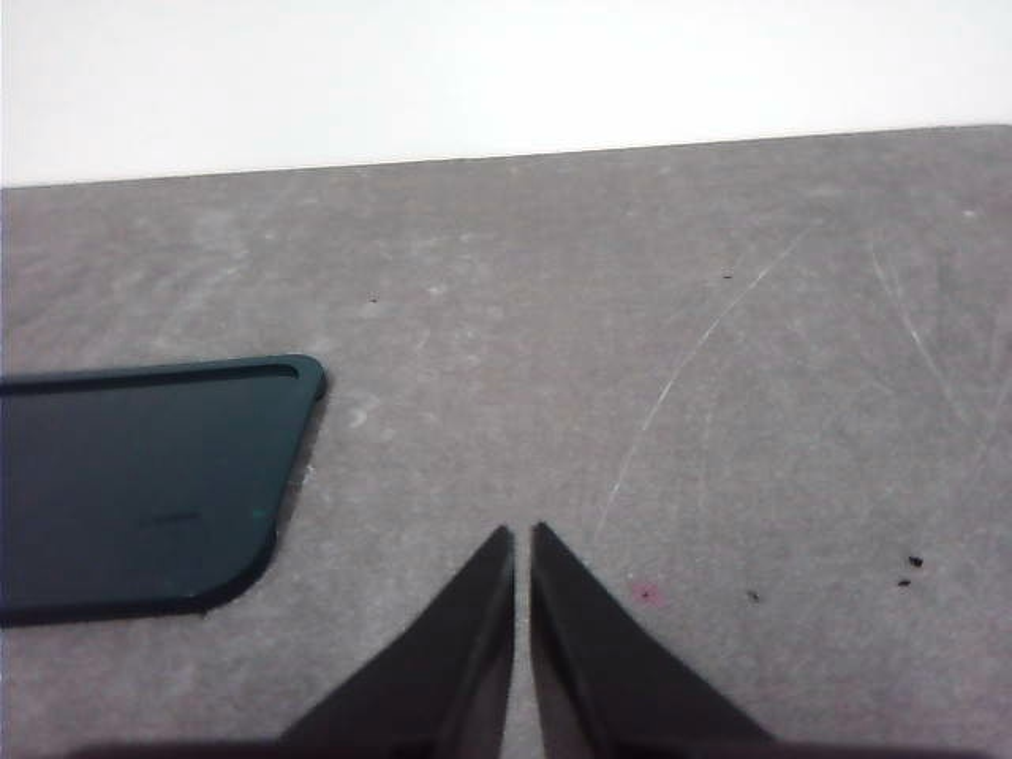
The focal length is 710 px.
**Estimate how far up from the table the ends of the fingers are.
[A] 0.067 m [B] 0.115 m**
B

